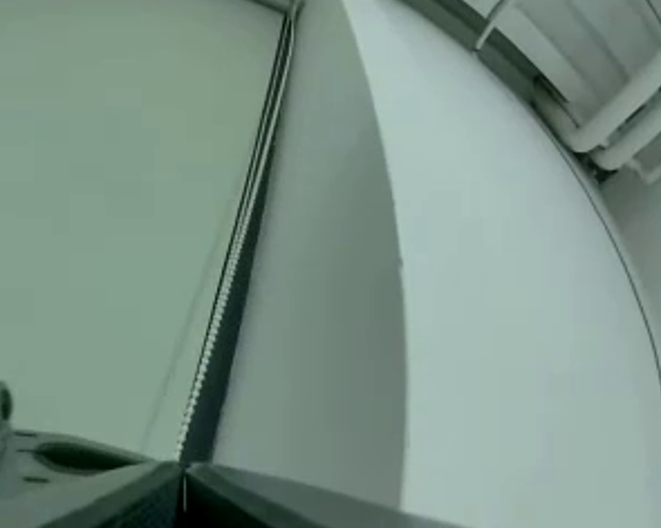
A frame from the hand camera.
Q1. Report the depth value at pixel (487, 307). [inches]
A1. I'd estimate 8.9 in.

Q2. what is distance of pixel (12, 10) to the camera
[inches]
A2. I'd estimate 14.3 in.

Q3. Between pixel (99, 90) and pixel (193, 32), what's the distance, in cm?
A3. Close to 32.7 cm.

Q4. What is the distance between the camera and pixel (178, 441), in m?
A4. That's 0.270 m.

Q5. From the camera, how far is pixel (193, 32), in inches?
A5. 24.1 in.

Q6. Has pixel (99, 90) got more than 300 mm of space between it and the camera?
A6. yes

